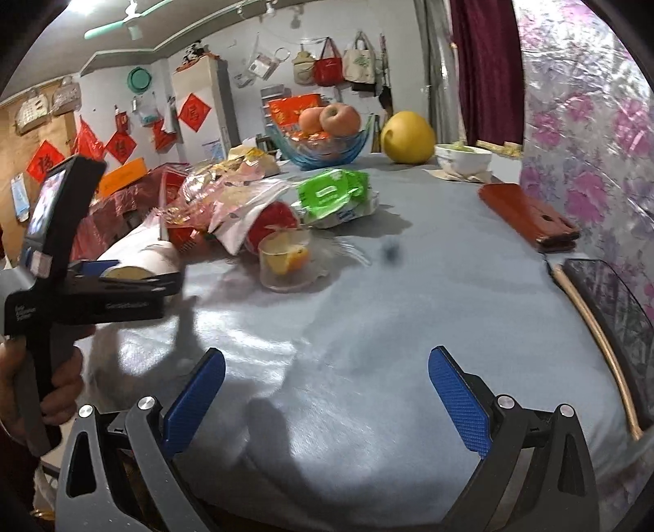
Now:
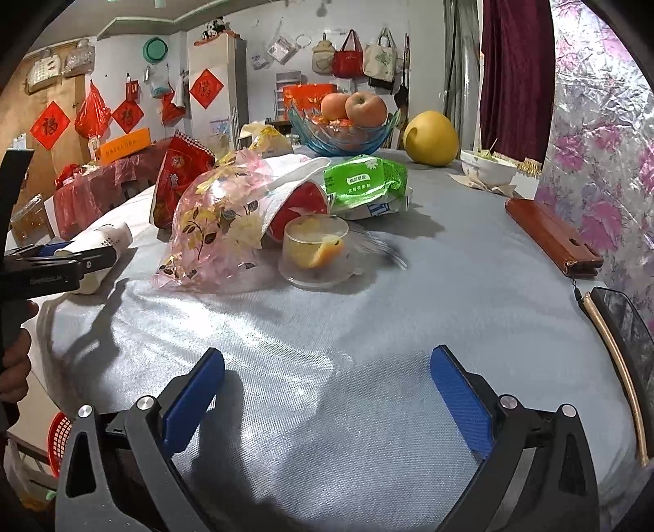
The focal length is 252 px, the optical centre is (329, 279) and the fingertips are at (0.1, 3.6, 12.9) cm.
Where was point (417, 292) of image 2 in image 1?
[376, 285]
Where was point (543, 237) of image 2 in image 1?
[515, 218]
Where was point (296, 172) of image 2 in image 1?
[260, 197]
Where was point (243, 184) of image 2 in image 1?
[221, 209]
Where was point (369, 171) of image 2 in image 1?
[335, 183]
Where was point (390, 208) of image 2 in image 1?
[355, 214]
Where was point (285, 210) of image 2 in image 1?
[259, 229]
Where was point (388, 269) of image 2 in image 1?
[352, 267]
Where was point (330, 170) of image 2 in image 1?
[302, 186]
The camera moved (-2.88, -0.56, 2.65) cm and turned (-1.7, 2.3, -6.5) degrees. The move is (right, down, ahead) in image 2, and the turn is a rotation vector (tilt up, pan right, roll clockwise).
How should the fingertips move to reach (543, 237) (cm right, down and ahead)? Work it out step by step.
Match in image 1: (515, 218)
Lens distortion: too large to triangulate
Depth by eye ≈ 19.8 cm
Right of the camera ≈ 23.5 cm
Down from the camera ≈ -4.5 cm
From the fingertips = (right, down, depth) − fingertips = (23.5, -4.5, 19.8) − (0.1, 3.6, 12.9) = (23.4, -8.1, 6.9) cm
Between the fingers? no
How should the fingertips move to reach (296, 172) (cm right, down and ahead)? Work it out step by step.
Match in image 1: (260, 197)
Lens distortion: small
Without the rotation = (260, 197) rotated by (1.7, -2.3, 6.5) degrees = (259, 180)
Shift in x = 259 − 296 = -37 px
Pixels from centre = 259 − 329 = -70 px
Depth = (focal length × move right − pixels from centre × move ahead) / shift = (252 × (-2.88) − (-70) × 2.65) / (-37) = (-725.76 − (-185.5)) / (-37) = -540.26 / (-37) = 14.6 cm
Right of the camera ≈ -2.1 cm
Down from the camera ≈ -6.7 cm
From the fingertips = (right, down, depth) − fingertips = (-2.1, -6.7, 14.6) − (0.1, 3.6, 12.9) = (-2.2, -10.3, 1.7) cm
Between the fingers? no
